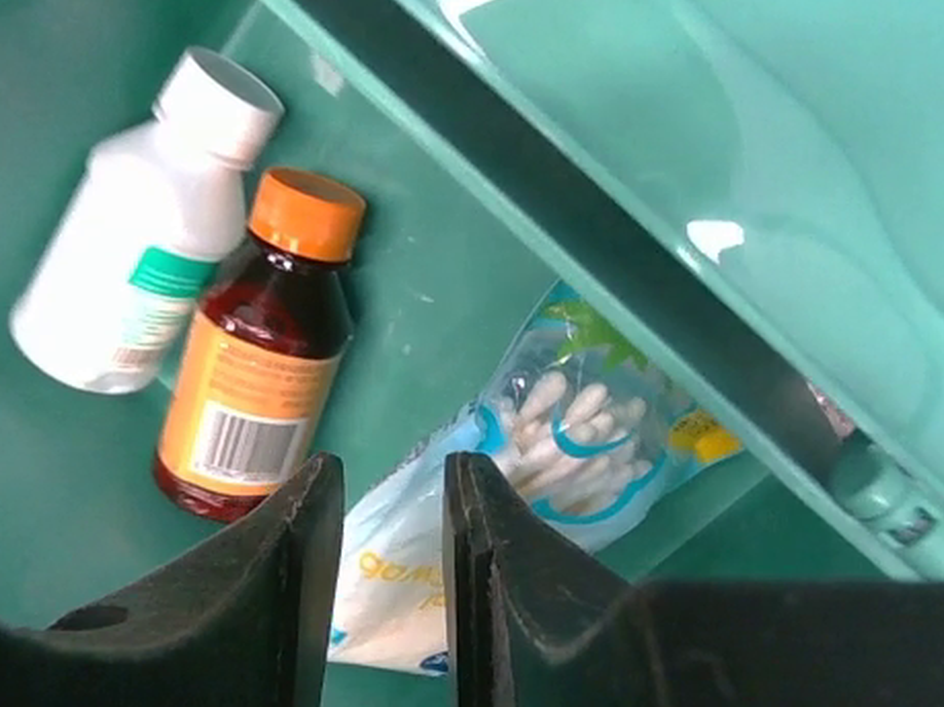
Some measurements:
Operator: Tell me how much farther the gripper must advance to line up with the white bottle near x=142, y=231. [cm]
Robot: ~8.5 cm
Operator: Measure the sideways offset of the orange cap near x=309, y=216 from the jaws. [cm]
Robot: 2.3 cm left
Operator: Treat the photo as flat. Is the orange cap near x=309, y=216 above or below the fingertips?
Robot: above
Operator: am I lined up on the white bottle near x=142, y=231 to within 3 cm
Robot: no
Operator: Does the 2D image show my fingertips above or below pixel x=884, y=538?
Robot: above
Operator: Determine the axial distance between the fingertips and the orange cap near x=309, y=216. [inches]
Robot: ~3.2 in
